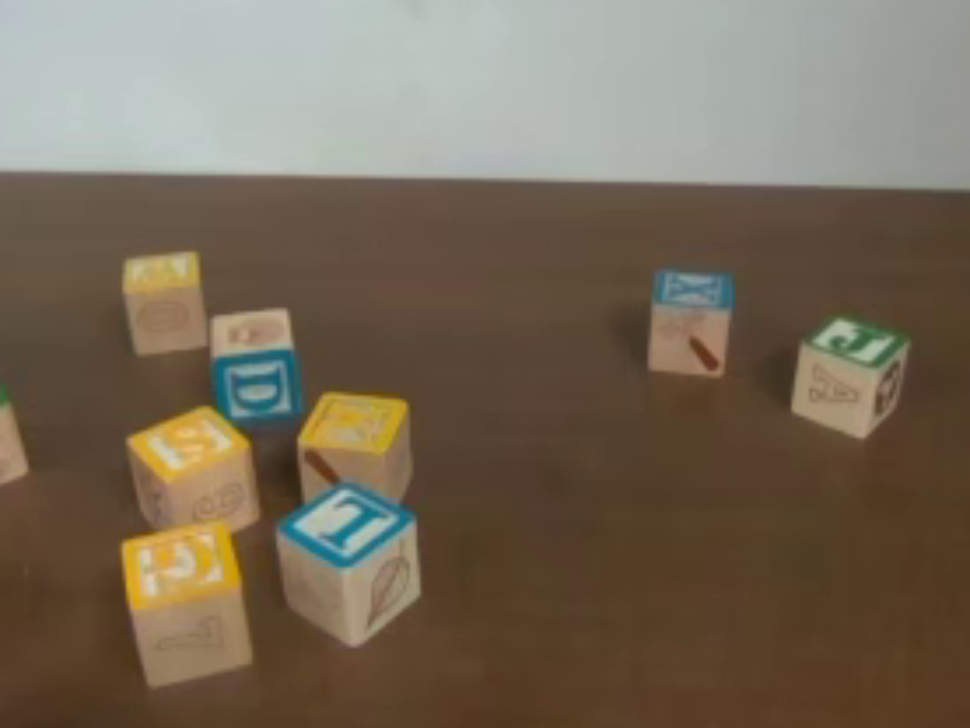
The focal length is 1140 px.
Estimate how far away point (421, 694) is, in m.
0.32
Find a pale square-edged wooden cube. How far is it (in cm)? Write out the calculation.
Pixel: (183, 575)
Opposite edges: (173, 529), (200, 677)
Size in pixels = √((200 - 173)² + (677 - 529)²) = 150 px
True size ≈ 4.2 cm
Distance from the camera = focal length · true size / size in pixels = 1140 · 4.2 / 150 = 31.9 cm
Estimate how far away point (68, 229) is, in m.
0.59
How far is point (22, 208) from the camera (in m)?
0.61
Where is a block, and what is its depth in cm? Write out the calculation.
Pixel: (348, 540)
Opposite edges: (292, 607), (412, 511)
Size in pixels = √((412 - 292)² + (607 - 511)²) = 154 px
True size ≈ 4.6 cm
Distance from the camera = focal length · true size / size in pixels = 1140 · 4.6 / 154 = 34.1 cm
